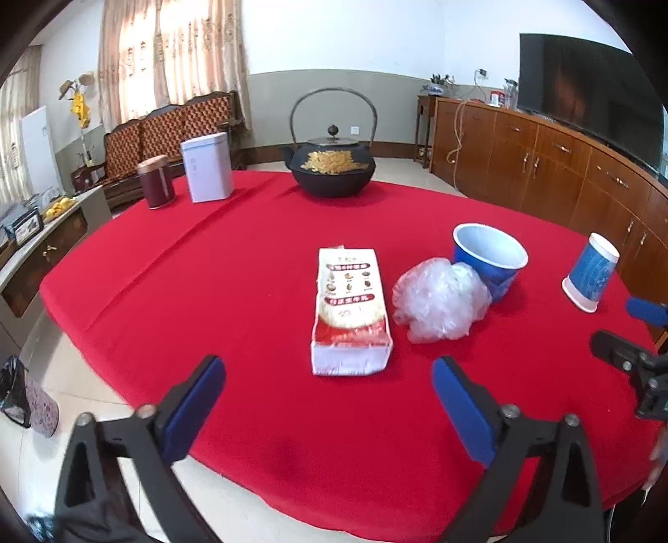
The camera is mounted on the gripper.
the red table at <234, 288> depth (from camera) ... 24.1 centimeters
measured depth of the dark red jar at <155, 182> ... 40.0 centimeters
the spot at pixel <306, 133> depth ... 219.3 centimeters
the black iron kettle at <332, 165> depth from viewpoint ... 35.5 centimeters
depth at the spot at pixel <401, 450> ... 12.7 centimeters
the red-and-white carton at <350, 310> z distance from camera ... 17.6 centimeters
